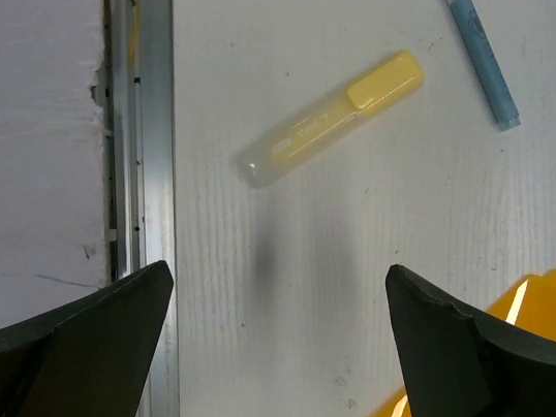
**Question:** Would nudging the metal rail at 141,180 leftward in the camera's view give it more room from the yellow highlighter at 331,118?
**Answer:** Yes.

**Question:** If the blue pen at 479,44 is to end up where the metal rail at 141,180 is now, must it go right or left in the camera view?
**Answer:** Left.

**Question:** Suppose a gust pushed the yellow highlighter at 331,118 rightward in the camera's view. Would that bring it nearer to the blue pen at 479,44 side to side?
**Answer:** Yes.

